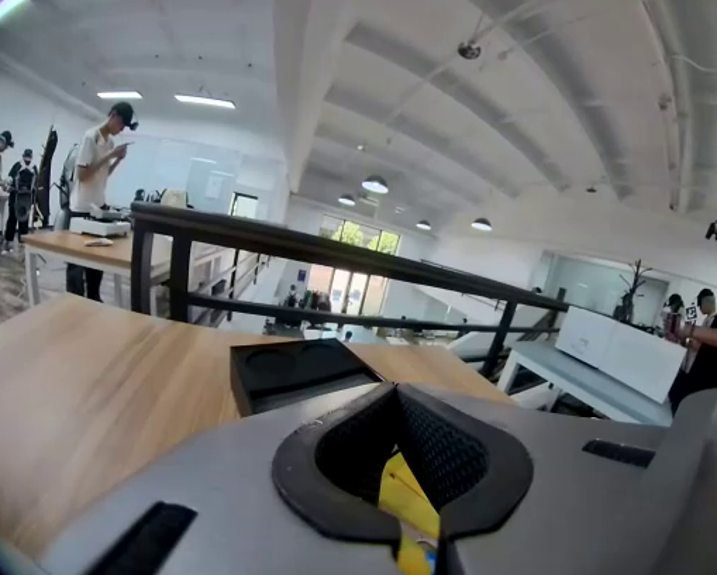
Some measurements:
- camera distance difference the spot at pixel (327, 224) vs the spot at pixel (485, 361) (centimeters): 563
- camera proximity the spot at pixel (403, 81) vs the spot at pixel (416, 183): spot at pixel (403, 81)
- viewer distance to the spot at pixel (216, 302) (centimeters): 57
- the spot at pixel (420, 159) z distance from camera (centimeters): 482
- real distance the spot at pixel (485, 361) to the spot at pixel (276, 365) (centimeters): 121
